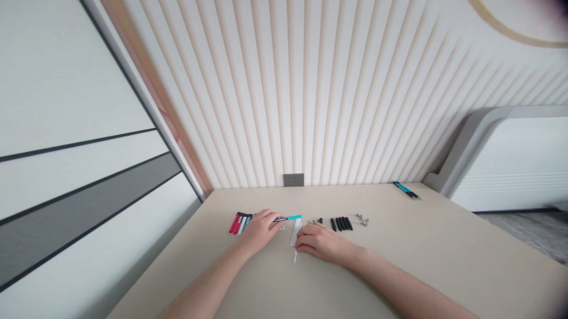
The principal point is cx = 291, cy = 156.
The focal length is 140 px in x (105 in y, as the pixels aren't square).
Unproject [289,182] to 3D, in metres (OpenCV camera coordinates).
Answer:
(-0.009, 0.149, 0.613)

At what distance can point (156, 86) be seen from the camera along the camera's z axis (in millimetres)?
382

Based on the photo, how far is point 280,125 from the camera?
46.9 cm

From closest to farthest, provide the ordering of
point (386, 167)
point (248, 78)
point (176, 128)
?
1. point (248, 78)
2. point (176, 128)
3. point (386, 167)

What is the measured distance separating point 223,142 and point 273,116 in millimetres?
212

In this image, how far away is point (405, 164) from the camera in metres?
0.601

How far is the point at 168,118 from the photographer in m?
0.438

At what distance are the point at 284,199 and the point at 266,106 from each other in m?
0.444

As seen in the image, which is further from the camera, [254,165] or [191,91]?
[254,165]

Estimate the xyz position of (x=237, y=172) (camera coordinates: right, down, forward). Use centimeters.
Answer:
(-22.1, 8.3, 57.8)

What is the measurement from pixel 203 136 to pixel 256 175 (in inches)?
10.93

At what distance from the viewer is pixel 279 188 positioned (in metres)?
0.630

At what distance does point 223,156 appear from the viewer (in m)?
0.532

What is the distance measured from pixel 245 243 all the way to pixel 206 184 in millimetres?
413

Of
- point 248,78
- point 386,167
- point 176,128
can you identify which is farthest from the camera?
point 386,167

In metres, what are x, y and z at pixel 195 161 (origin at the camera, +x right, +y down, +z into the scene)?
(-0.367, 0.021, 0.539)

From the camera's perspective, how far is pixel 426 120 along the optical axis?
0.485 meters

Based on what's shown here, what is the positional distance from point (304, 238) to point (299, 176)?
30.2cm

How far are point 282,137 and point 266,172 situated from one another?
21.5 centimetres

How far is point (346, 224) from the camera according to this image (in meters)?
0.422

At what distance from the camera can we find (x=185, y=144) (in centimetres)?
49.5

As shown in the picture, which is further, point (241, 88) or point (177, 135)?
point (177, 135)

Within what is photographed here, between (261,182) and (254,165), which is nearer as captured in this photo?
(254,165)
